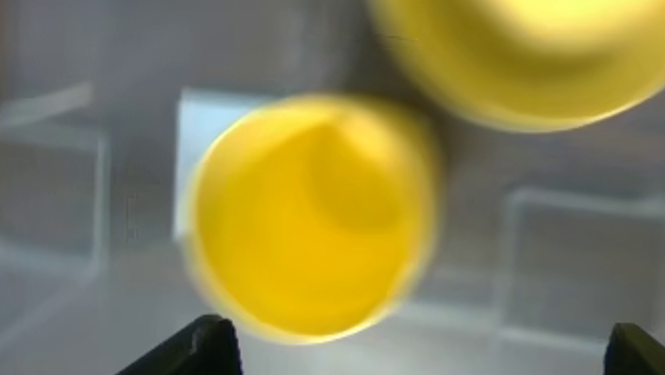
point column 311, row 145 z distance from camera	24 cm
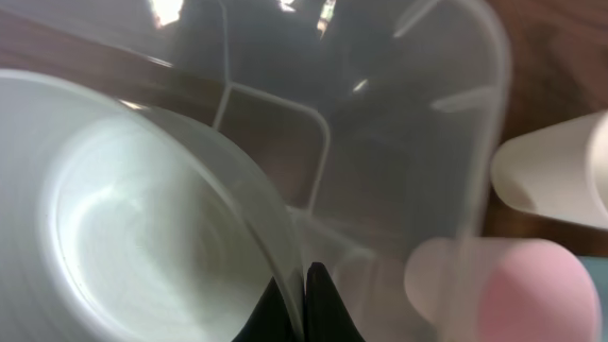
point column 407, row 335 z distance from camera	25 cm
